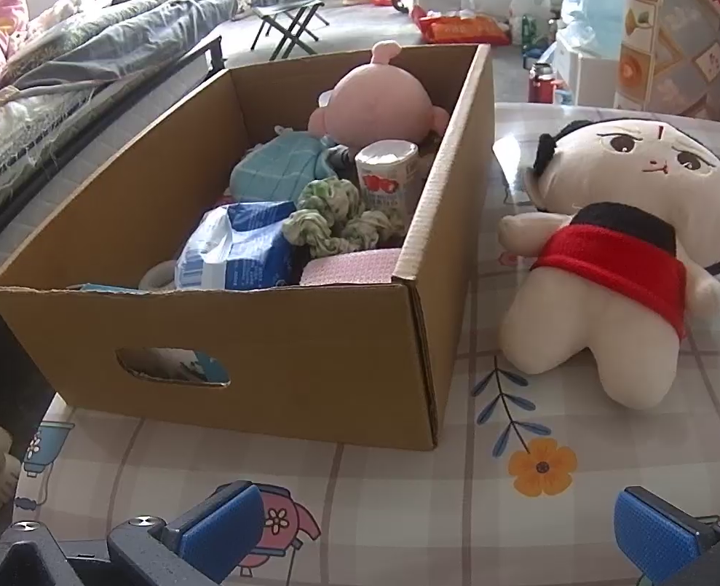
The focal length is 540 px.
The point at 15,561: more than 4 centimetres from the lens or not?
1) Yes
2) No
1
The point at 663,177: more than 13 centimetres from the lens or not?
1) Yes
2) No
1
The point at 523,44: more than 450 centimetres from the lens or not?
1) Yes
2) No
2
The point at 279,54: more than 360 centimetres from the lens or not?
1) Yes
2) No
2
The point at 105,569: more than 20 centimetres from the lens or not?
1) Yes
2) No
2
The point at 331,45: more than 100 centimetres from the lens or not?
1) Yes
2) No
1
